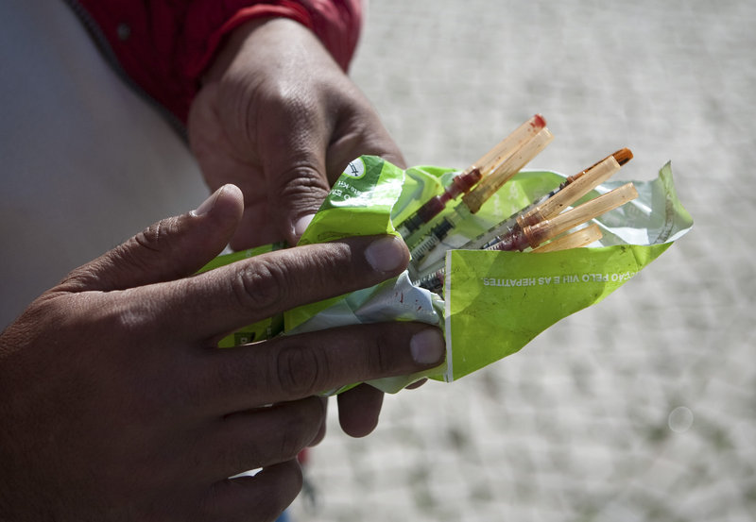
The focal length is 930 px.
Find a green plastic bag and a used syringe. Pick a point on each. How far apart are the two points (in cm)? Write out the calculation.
Green plastic bag: at (485, 277), depth ≈ 35.4 cm
Used syringe: at (546, 228), depth ≈ 36.2 cm
Gap in the image plane ≈ 3.1 cm
Depth gap = 36.2 - 35.4 = 0.8 cm
Total distance = sqrt(gap in the image plane^2 + depth gap^2) = sqrt(3.1^2 + 0.8^2) = 3.2 cm
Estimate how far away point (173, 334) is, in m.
0.320
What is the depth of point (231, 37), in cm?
47.1
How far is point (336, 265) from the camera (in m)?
0.337
